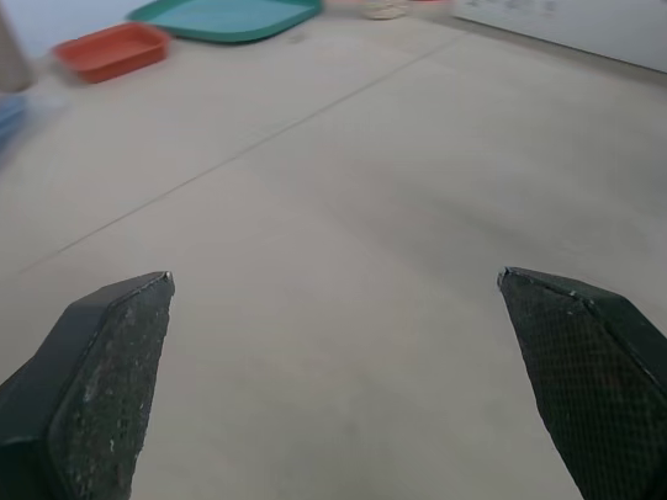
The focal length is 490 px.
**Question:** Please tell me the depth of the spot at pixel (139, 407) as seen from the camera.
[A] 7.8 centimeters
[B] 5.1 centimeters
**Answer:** A

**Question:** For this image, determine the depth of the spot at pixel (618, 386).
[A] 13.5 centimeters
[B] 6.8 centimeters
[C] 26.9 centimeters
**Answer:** B

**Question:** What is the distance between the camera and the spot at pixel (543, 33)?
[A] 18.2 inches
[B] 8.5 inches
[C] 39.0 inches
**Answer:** A

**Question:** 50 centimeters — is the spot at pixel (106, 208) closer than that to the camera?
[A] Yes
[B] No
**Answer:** A

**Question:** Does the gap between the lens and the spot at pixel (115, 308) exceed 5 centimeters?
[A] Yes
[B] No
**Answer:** A

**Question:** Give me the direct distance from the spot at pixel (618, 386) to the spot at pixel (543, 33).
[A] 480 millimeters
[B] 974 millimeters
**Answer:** A

